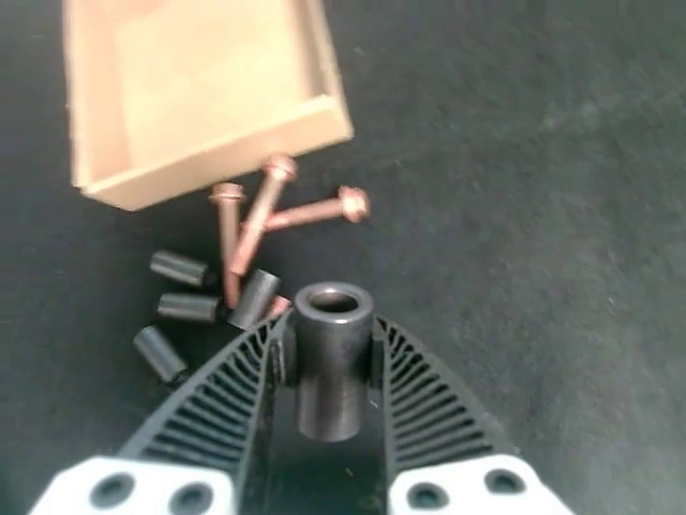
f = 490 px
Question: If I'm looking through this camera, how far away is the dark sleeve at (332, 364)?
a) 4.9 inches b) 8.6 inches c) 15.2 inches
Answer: a)

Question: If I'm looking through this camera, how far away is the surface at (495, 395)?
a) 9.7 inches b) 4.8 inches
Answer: a)

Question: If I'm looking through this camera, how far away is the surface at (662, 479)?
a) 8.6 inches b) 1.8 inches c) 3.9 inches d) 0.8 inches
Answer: a)

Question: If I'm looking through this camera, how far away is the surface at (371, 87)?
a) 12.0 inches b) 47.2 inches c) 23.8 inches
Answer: a)

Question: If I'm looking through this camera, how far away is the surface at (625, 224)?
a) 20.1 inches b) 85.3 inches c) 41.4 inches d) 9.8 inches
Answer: d)

